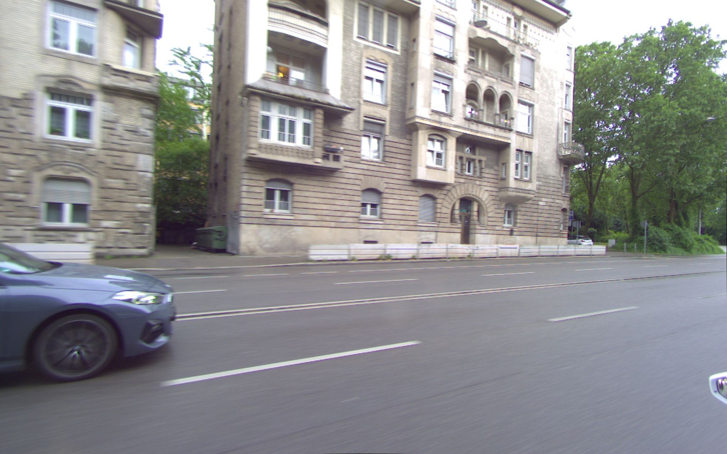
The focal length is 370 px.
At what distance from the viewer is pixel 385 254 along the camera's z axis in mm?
19432

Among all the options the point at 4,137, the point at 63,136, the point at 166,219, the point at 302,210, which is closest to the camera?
the point at 4,137

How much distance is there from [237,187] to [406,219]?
33.4ft

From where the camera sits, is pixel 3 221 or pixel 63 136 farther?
pixel 63 136

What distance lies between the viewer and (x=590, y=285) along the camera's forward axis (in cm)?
1059

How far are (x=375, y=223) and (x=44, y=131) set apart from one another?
15.7 meters

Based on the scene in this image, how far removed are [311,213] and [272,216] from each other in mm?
2187

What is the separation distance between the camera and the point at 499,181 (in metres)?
27.2

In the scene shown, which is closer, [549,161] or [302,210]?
[302,210]

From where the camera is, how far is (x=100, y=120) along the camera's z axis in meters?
15.4

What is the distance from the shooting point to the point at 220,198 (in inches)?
922

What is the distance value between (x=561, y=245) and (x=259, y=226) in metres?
21.5

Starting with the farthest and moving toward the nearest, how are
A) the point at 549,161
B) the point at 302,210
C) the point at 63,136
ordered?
1. the point at 549,161
2. the point at 302,210
3. the point at 63,136

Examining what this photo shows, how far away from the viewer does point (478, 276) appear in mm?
12160

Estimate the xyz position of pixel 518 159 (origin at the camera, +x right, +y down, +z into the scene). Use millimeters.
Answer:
(11227, -4984, 27485)

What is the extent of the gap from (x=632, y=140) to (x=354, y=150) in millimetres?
30849

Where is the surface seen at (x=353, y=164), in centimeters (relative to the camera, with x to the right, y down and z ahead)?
(-71, -360, 2141)

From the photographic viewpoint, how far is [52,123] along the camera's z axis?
15.1 m

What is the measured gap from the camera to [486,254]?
75.4ft

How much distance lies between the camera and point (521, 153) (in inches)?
1080

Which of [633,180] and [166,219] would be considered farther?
[633,180]

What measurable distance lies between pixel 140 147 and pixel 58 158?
286cm

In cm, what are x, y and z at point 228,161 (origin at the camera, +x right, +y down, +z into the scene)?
(-780, -373, 2119)
